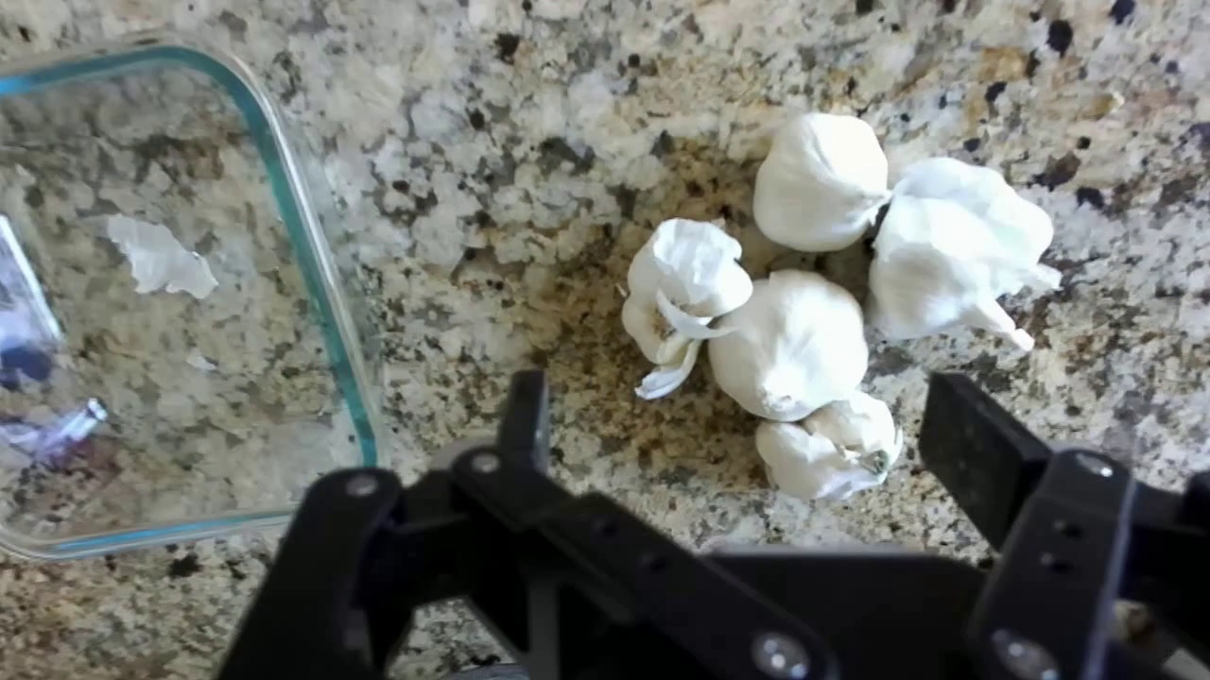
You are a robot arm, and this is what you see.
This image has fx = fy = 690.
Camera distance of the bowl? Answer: 30 centimetres
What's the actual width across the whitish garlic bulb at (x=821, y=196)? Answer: 4 centimetres
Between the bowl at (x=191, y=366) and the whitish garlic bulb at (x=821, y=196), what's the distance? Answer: 27 centimetres
